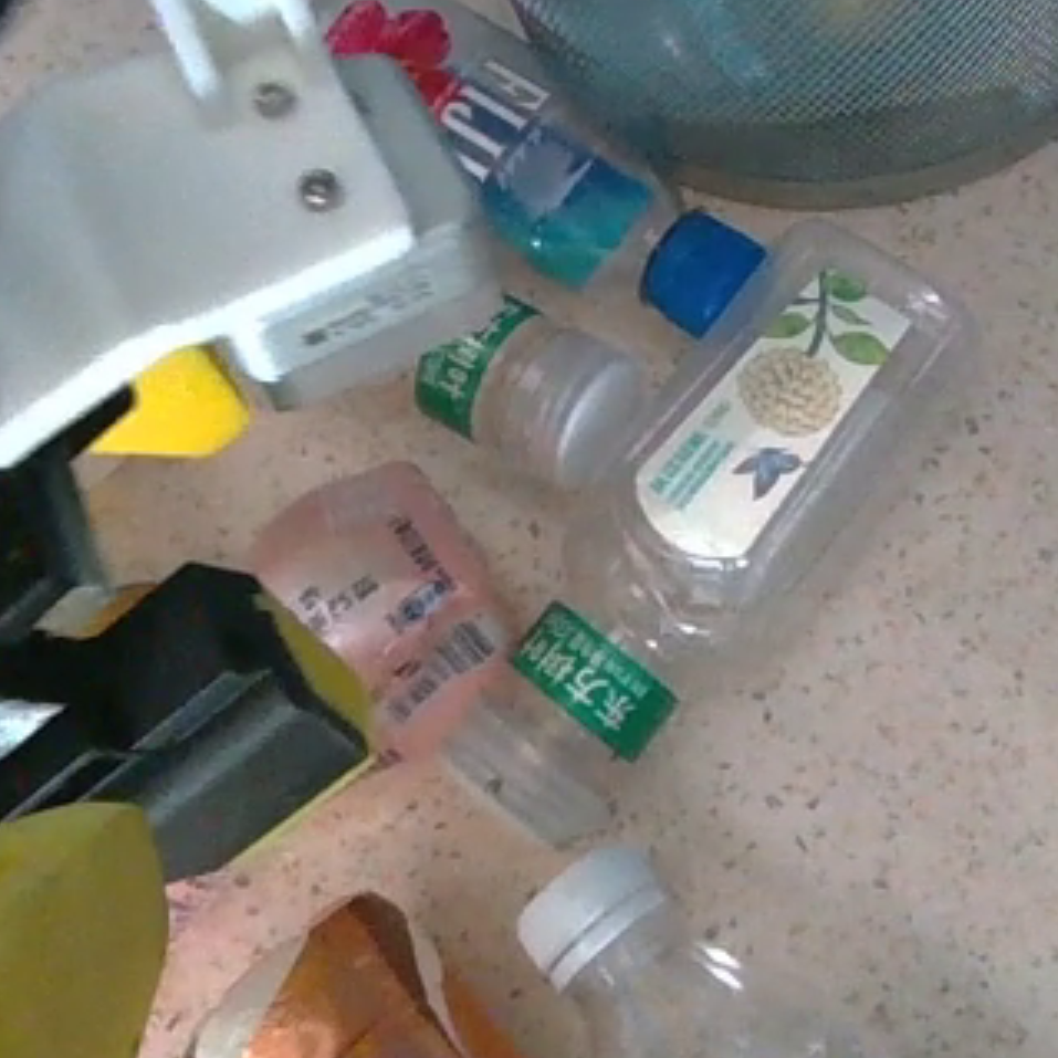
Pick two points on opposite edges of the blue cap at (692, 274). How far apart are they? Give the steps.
Real span ≈ 3.0 cm
Endpoints: (661, 314), (732, 226)
Apparent span = sqrt((732 - 661)^2 + (314 - 226)^2) = 113 px
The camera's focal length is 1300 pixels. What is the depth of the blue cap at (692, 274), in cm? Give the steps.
Depth = focal length * real span / apparent span = 1300 * 3.0 / 113 = 34.5 cm
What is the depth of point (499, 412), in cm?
33.2
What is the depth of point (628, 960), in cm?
27.6
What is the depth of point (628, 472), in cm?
30.6
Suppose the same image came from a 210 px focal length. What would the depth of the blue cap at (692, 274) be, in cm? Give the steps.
Depth = focal length * real span / apparent span = 210 * 3.0 / 113 = 5.6 cm
